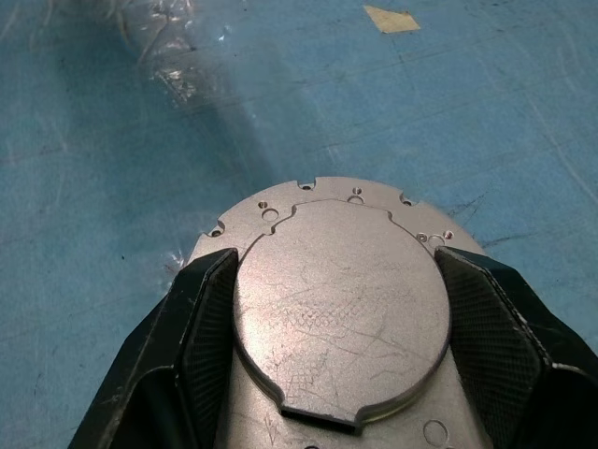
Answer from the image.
Is the lid at 341,303 or the surface at 527,147 the nearer one?
Answer: lid at 341,303
Can you tell how far the surface at 356,183 is from the camera? [mm] Roughly is fine. Number only.
Answer: 121
What's the z-distance of the surface at 192,370 from the camera? [mm] Roughly is fine. Number only.
Answer: 64
